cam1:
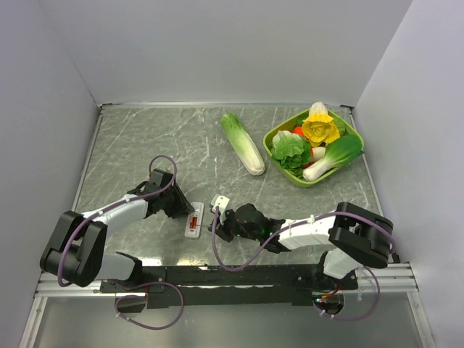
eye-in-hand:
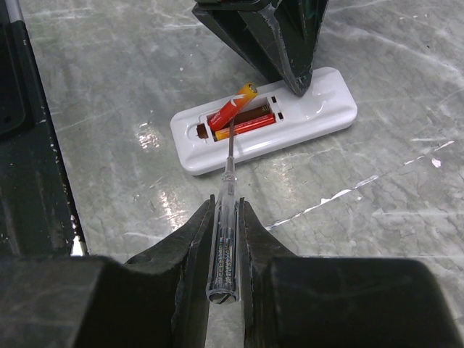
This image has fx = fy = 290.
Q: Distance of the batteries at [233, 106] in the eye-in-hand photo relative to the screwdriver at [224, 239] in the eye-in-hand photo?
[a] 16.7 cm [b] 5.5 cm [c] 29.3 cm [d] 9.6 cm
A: [d] 9.6 cm
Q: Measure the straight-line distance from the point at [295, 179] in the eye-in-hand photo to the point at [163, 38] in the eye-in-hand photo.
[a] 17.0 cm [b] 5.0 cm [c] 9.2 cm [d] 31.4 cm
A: [a] 17.0 cm
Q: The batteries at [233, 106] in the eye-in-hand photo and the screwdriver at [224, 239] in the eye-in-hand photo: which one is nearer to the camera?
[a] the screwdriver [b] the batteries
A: [a] the screwdriver
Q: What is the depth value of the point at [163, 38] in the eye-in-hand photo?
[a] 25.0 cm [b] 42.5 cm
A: [a] 25.0 cm
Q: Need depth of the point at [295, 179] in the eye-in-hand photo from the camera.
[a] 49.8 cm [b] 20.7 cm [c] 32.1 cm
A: [b] 20.7 cm
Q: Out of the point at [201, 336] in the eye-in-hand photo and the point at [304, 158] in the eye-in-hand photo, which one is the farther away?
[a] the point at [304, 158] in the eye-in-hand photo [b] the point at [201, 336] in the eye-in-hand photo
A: [a] the point at [304, 158] in the eye-in-hand photo
